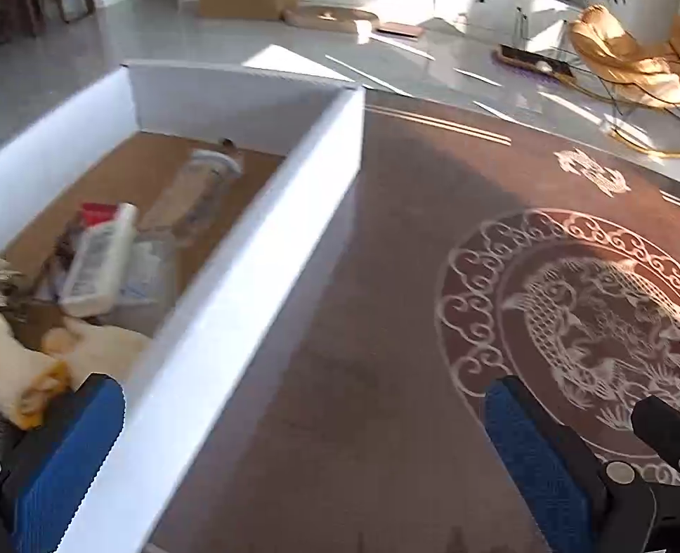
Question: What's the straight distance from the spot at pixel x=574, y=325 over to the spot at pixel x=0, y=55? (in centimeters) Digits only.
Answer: 435.3

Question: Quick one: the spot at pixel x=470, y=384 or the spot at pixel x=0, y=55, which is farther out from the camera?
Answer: spot at pixel x=0, y=55

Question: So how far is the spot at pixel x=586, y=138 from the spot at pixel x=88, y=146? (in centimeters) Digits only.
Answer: 186.7

